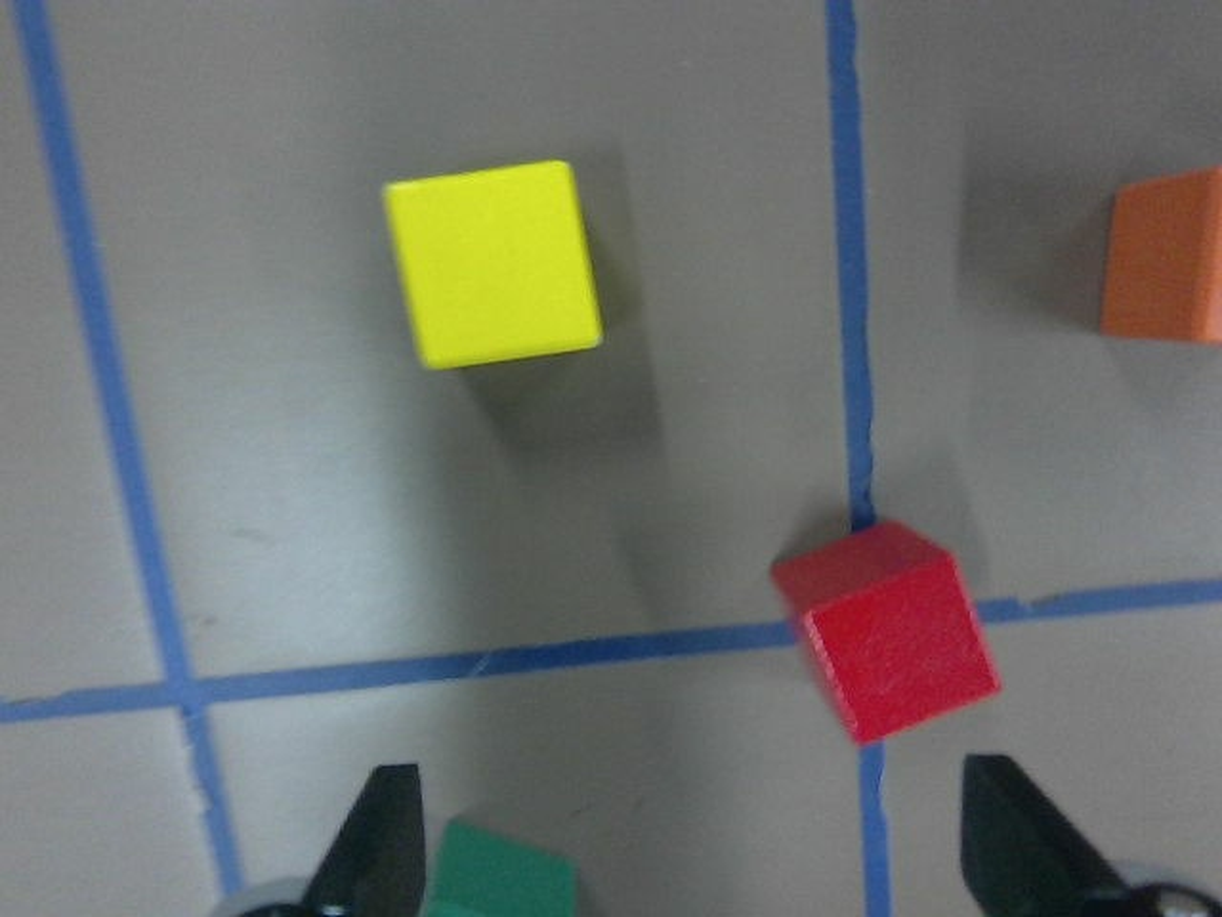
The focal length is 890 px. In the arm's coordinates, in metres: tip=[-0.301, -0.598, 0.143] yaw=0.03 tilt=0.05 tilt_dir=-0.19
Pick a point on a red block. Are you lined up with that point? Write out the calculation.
Red block: pixel (884, 612)
Going straight down, the gripper lands at: (633, 576)
Gap right in the image ≈ 0.071 m
Gap up in the image ≈ -0.001 m
Image right, in the arm's axes = (cos(yaw), sin(yaw)) = (cos(0.03), sin(0.03)) = (1.000, 0.030)
Image up, in the arm's axes = (-sin(yaw), cos(yaw)) = (-0.030, 1.000)
Move = gap right × image right + gap up × image up = 0.071 × (1.000, 0.030) + (-0.001) × (-0.030, 1.000) = (0.071, 0.001) m
Target = tip + move = (-0.301, -0.598) + (0.071, 0.001) = (-0.230, -0.597) m
Distance to move = √(0.071² + 0.001²) = 0.071 m
Lined up (within 0.02 m)? 0.071 ≥ 0.02, so no
